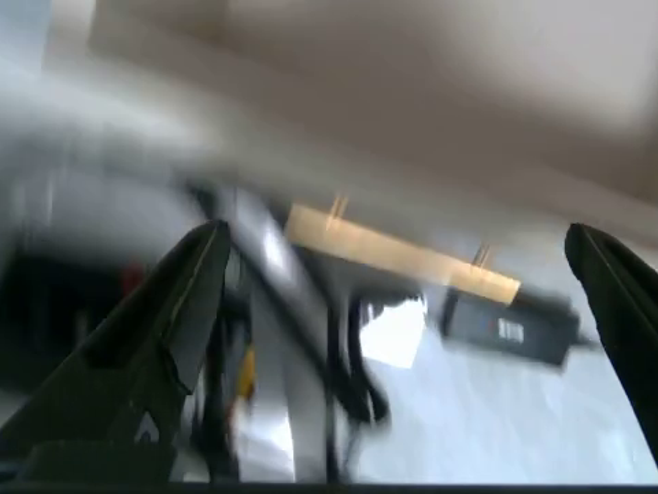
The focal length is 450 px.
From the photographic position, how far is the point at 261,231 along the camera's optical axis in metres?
0.477

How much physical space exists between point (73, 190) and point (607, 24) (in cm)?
52.3

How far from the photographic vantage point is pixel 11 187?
1.678 feet

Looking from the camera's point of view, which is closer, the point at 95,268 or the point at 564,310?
the point at 95,268

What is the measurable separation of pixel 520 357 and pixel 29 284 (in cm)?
66.9

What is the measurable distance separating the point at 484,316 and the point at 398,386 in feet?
0.600

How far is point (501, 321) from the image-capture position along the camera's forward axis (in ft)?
2.239

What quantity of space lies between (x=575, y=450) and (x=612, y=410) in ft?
0.306

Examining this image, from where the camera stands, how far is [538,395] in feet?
2.338

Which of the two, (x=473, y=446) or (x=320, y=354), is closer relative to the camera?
(x=320, y=354)

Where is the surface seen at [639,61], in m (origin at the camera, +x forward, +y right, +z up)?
(0.305, 0.225, 0.135)

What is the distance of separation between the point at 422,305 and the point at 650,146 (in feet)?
1.422

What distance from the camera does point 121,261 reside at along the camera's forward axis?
1.685 ft

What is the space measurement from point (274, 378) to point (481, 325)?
35.1 centimetres

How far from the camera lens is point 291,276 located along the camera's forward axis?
487mm

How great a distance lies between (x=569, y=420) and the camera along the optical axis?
2.356ft

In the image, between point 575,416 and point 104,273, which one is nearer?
point 104,273

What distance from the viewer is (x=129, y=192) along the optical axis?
49.7 centimetres

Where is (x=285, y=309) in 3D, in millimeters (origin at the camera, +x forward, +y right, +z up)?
(488, -46, -66)

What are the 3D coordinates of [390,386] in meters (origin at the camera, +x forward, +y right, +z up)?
(0.735, 0.100, -0.228)

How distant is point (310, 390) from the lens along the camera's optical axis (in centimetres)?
51.4
